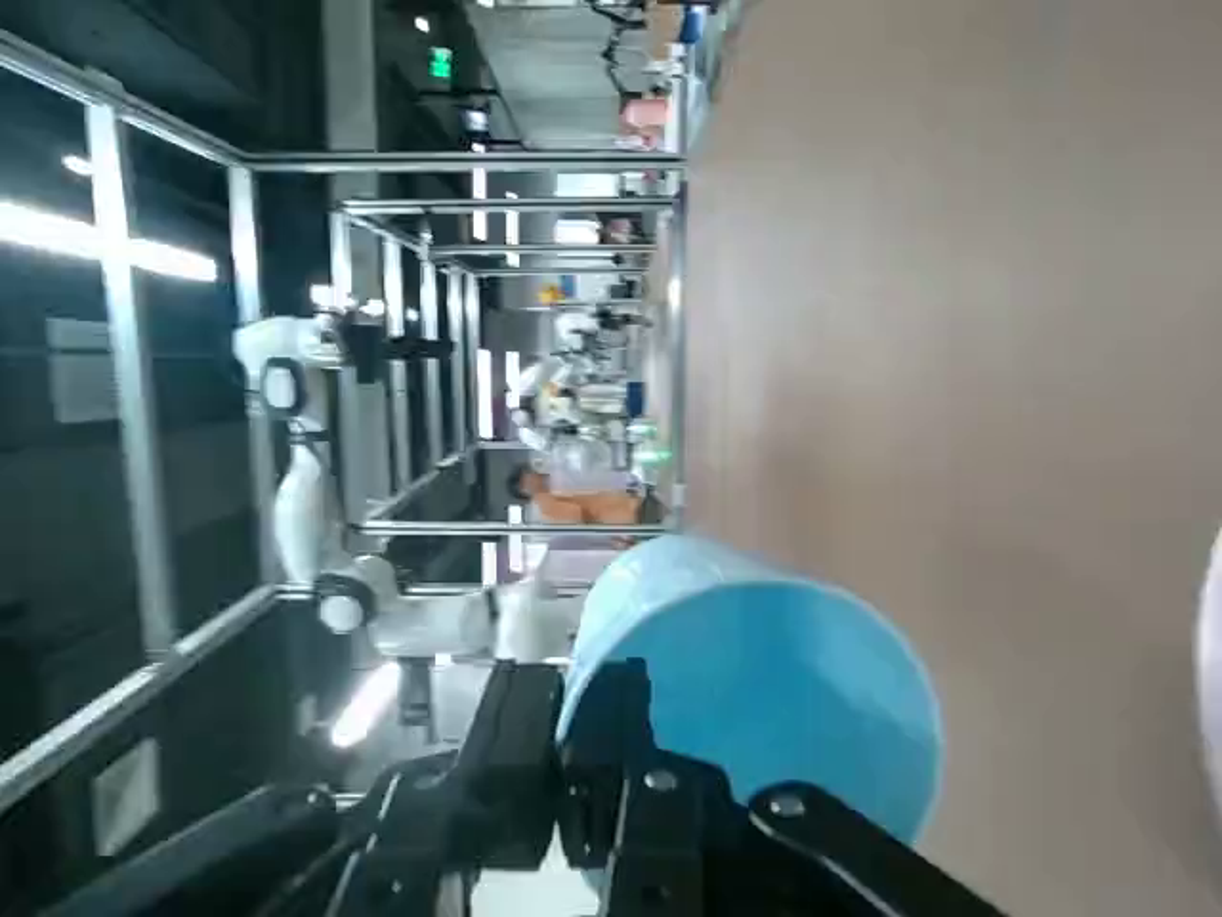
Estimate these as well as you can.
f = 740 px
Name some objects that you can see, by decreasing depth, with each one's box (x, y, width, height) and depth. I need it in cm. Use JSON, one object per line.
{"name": "green exit sign", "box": [430, 46, 23, 34], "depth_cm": 664.0}
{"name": "metal frame", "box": [0, 31, 685, 783], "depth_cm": 143.5}
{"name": "white round object", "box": [319, 596, 46, 38], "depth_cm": 123.3}
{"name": "white round object", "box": [263, 367, 35, 44], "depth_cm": 122.9}

